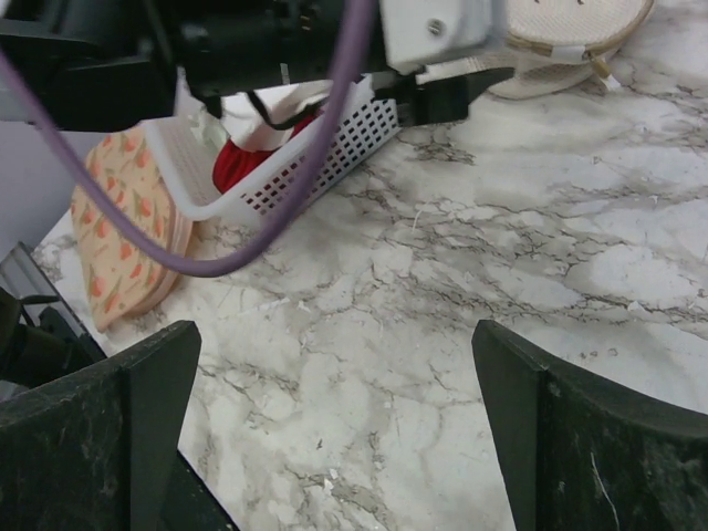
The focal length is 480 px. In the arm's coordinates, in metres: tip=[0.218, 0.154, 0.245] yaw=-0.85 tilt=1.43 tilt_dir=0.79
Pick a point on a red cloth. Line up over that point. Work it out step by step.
Red cloth: pixel (236, 163)
Going straight down, the gripper lands at: (484, 451)
Error right in the picture ≈ -0.202 m
Error up in the picture ≈ 0.292 m
Picture right, in the arm's axes = (cos(yaw), sin(yaw)) = (cos(-0.85), sin(-0.85)) = (0.660, -0.751)
Picture up, in the arm's axes = (-sin(yaw), cos(yaw)) = (0.751, 0.660)
Move = error right · picture right + error up · picture up = -0.202 · (0.660, -0.751) + 0.292 · (0.751, 0.660) = (0.086, 0.344) m
Goal = tip + move = (0.218, 0.154) + (0.086, 0.344) = (0.304, 0.498) m
Length of the move = √(0.086² + 0.344²) = 0.355 m
Already lined up (within 0.02 m)? 0.355 ≥ 0.02, so no
